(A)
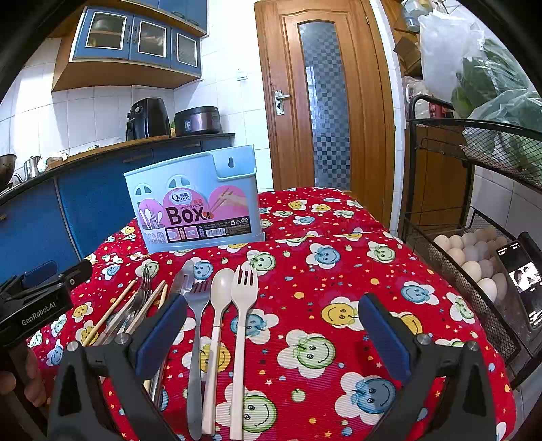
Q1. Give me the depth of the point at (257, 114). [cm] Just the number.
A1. 129.0

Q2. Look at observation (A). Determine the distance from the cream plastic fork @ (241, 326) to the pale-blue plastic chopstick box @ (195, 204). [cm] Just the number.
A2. 16.4

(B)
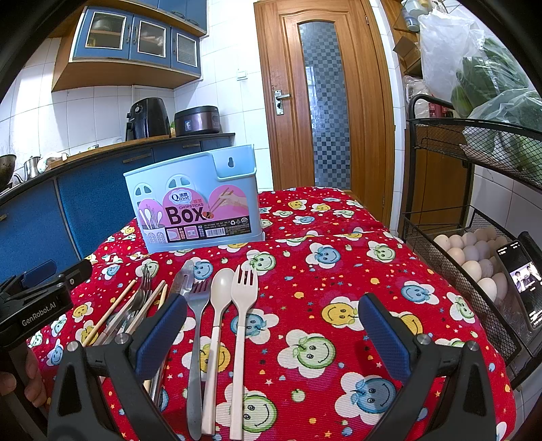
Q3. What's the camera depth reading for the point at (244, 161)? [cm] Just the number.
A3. 28.8

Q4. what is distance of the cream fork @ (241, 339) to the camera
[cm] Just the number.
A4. 13.9

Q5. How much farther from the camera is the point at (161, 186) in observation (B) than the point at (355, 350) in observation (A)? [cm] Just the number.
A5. 11.8

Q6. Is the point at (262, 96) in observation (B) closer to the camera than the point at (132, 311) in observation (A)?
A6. Nope.

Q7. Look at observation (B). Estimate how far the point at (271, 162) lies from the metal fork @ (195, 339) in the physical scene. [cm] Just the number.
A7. 139.1

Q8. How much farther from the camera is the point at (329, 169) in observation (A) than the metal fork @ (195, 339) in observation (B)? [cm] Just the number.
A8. 118.6

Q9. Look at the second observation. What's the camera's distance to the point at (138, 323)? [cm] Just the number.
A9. 15.6

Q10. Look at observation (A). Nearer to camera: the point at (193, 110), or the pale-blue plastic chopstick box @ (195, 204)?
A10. pale-blue plastic chopstick box @ (195, 204)

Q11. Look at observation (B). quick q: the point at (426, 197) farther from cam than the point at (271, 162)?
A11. Nope.

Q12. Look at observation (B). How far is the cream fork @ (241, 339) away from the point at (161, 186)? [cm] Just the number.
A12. 21.2

